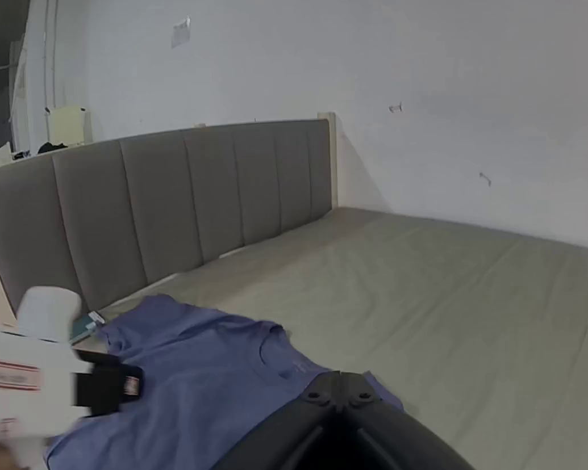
Looking through the camera, point [366, 115] is about 44.5 inches away.
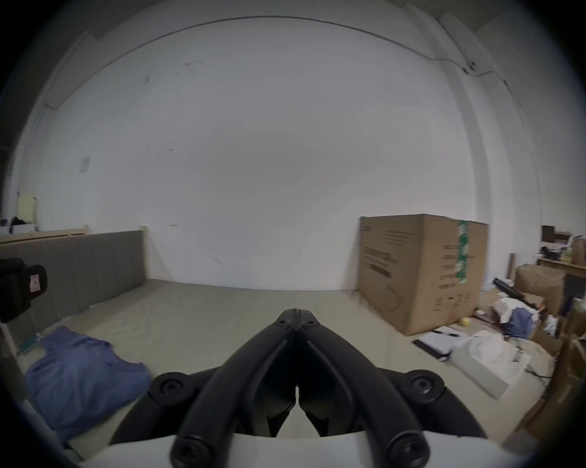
Looking through the camera, point [170, 259] is about 42.3 inches away.
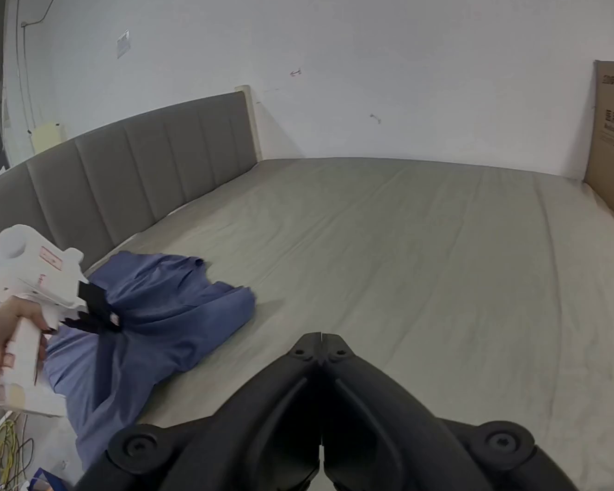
Looking through the camera, point [447, 138] is about 33.5 inches away.
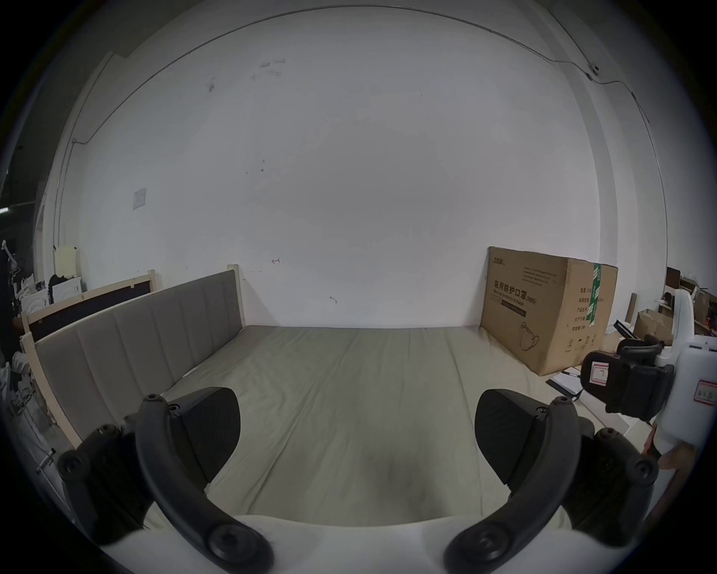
Looking through the camera, point [542, 243] is about 42.9 inches away.
